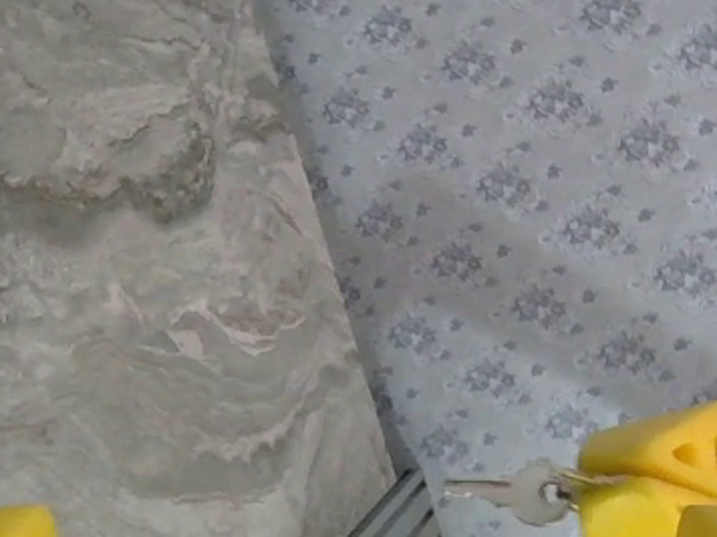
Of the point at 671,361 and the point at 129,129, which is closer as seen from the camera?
the point at 129,129

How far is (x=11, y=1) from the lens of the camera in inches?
18.52

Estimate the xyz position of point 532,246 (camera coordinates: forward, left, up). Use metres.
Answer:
(0.724, -0.159, 0.020)

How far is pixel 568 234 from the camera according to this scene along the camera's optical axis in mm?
709

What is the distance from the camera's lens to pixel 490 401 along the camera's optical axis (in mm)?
768

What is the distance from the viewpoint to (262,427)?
0.59 m

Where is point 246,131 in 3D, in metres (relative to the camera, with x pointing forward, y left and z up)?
(0.668, 0.095, 0.116)

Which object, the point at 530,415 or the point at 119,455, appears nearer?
the point at 119,455

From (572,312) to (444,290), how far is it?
4.86 inches

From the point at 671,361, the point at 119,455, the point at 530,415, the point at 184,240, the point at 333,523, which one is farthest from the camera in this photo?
the point at 530,415

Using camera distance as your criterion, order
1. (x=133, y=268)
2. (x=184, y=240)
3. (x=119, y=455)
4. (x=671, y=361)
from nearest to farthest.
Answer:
(x=119, y=455), (x=133, y=268), (x=184, y=240), (x=671, y=361)

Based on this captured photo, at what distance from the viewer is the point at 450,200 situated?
750 mm

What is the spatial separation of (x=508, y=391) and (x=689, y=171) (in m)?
0.26

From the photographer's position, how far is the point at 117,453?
465mm

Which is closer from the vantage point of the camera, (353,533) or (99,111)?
(99,111)

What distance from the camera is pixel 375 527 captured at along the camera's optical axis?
0.70 meters

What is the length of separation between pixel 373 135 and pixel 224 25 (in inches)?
7.07

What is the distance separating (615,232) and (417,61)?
0.786 ft

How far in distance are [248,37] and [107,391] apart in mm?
371

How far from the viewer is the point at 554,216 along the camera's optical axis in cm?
71.2

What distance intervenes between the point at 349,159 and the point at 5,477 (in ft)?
1.56

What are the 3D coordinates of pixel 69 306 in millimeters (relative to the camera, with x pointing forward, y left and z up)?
(459, 168, -22)

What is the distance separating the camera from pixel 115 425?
1.537ft
